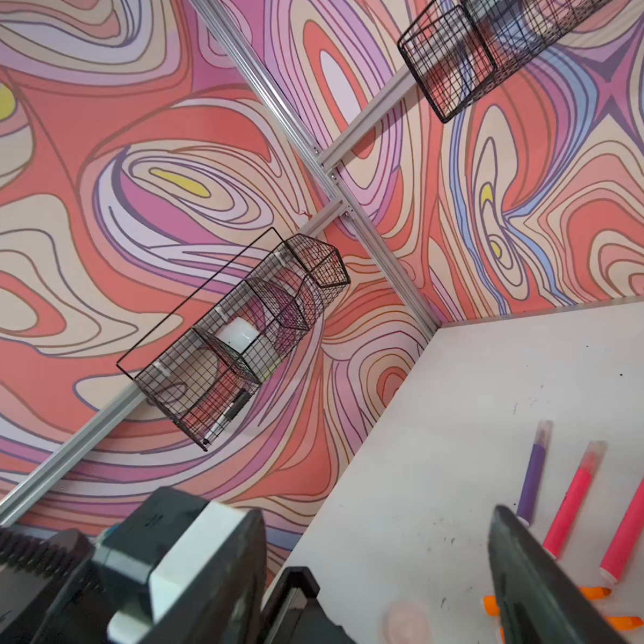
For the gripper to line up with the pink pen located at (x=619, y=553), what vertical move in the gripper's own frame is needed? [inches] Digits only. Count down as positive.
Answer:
9.3
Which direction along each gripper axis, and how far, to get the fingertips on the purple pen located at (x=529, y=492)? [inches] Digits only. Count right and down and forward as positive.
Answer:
7.5, 10.7, 9.0
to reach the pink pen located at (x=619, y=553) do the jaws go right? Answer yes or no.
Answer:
yes
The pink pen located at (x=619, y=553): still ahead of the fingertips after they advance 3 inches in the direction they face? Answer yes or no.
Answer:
yes
